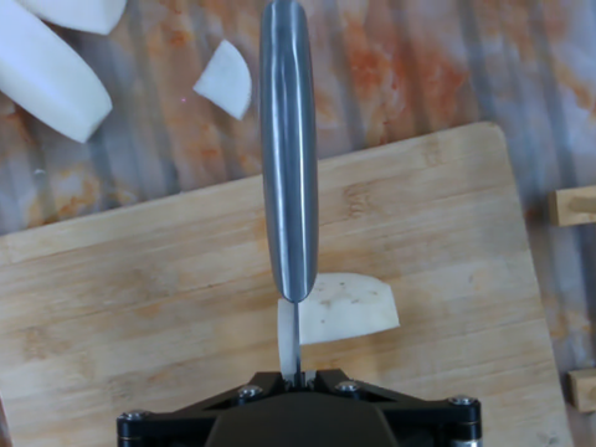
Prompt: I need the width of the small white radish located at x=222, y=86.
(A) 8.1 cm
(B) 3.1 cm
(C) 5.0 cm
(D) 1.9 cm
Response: B

